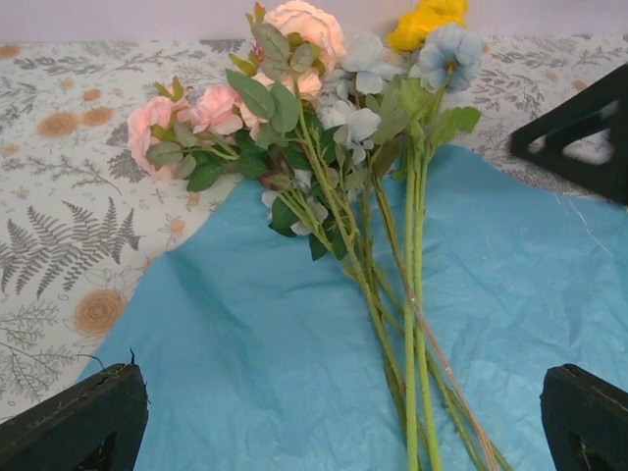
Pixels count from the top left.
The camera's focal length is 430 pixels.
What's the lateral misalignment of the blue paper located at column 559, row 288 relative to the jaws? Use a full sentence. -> The lateral move that lines the hand up with the blue paper is 19.9 centimetres right.
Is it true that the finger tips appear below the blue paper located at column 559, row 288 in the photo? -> Yes.
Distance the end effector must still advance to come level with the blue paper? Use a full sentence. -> The approach-axis offset between the TCP and the blue paper is 26.1 centimetres.
